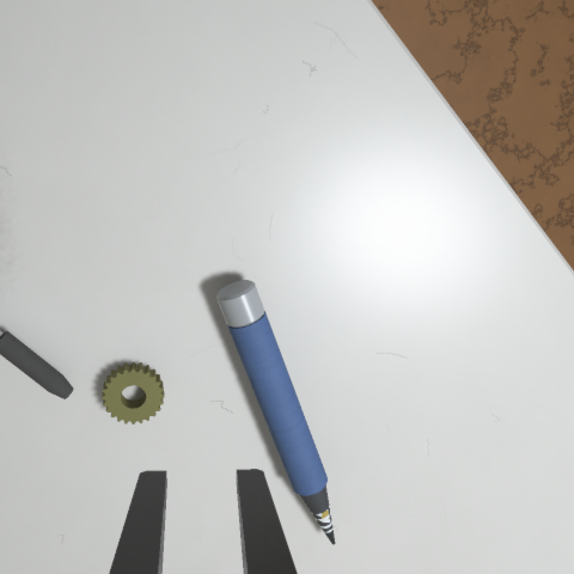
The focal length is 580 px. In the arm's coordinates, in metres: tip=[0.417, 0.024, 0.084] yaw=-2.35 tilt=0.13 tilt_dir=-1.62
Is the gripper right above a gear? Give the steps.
Gear: at (133, 379)
Going straight down, the gripper lands at: (171, 298)
Error right in the image ~ -0.016 m
Error up in the image ~ -0.032 m
Image right, in the arm's axes = (cos(yaw), sin(yaw)) = (cos(-2.35), sin(-2.35)) = (-0.703, -0.711)
Image up, in the arm's axes = (-sin(yaw), cos(yaw)) = (0.711, -0.703)
Move = error right * image right + error up * image up = -0.016 * (-0.703, -0.711) + (-0.032) * (0.711, -0.703) = (-0.012, 0.034) m
Goal = tip + move = (0.417, 0.024) + (-0.012, 0.034) = (0.405, 0.058) m
Length of the move = sqrt((-0.012)**2 + 0.034**2) = 0.036 m
Lined up (within 0.02 m)? 0.036 >= 0.02, so no
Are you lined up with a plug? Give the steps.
Plug: at (25, 359)
Going straight down, the gripper lands at: (171, 298)
Error right in the image ~ -0.058 m
Error up in the image ~ -0.019 m
Image right, in the arm's axes = (cos(yaw), sin(yaw)) = (cos(-2.35), sin(-2.35)) = (-0.703, -0.711)
Image up, in the arm's axes = (-sin(yaw), cos(yaw)) = (0.711, -0.703)
Move = error right * image right + error up * image up = -0.058 * (-0.703, -0.711) + (-0.019) * (0.711, -0.703) = (0.027, 0.055) m
Goal = tip + move = (0.417, 0.024) + (0.027, 0.055) = (0.444, 0.079) m
Length of the move = sqrt(0.027**2 + 0.055**2) = 0.061 m
Lined up (within 0.02 m)? 0.061 >= 0.02, so no
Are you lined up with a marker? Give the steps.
Marker: at (276, 396)
Going straight down, the gripper lands at: (171, 298)
Error right in the image ~ 0.041 m
Error up in the image ~ -0.038 m
Image right, in the arm's axes = (cos(yaw), sin(yaw)) = (cos(-2.35), sin(-2.35)) = (-0.703, -0.711)
Image up, in the arm's axes = (-sin(yaw), cos(yaw)) = (0.711, -0.703)
Move = error right * image right + error up * image up = 0.041 * (-0.703, -0.711) + (-0.038) * (0.711, -0.703) = (-0.056, -0.002) m
Goal = tip + move = (0.417, 0.024) + (-0.056, -0.002) = (0.361, 0.022) m
Length of the move = sqrt((-0.056)**2 + (-0.002)**2) = 0.056 m
Lined up (within 0.02 m)? 0.056 >= 0.02, so no
